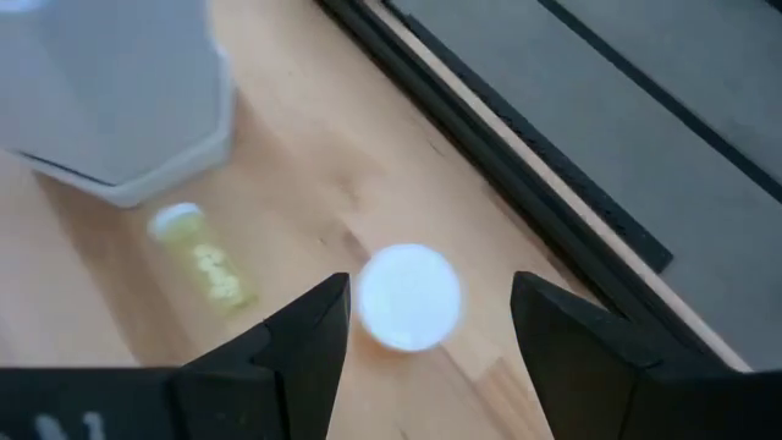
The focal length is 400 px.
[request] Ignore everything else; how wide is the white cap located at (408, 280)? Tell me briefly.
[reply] Something like 4.2 centimetres.
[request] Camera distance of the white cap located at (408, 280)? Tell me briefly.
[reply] That's 16.6 centimetres.
